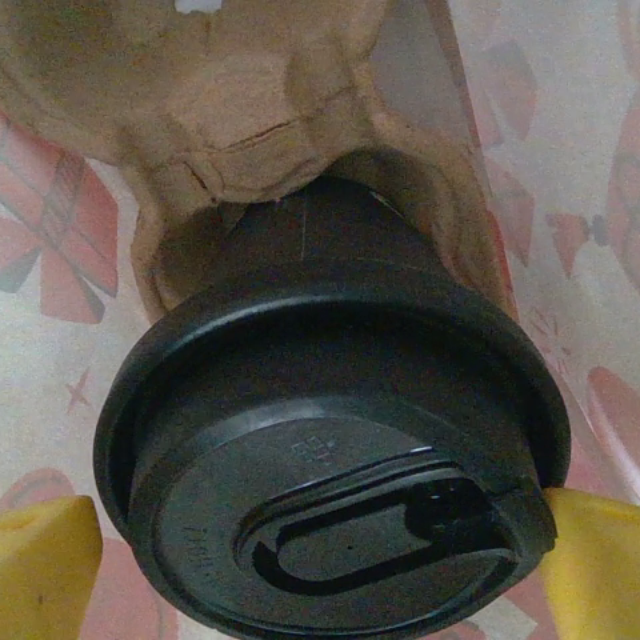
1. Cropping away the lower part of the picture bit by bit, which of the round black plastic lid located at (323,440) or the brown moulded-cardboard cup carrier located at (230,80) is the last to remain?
The brown moulded-cardboard cup carrier
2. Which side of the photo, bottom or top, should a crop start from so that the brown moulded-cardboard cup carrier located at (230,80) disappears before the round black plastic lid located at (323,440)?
Top
